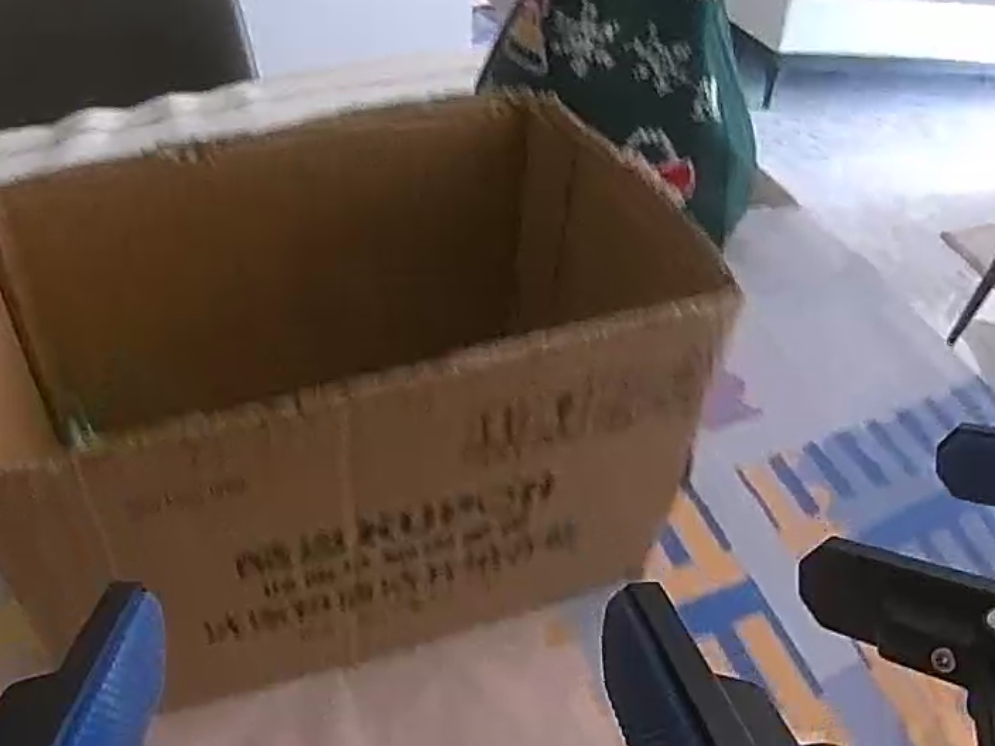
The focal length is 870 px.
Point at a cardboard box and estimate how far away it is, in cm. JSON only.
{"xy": [380, 451], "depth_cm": 23.2}
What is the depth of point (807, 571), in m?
0.143
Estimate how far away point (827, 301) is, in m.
0.473
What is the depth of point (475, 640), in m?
0.327
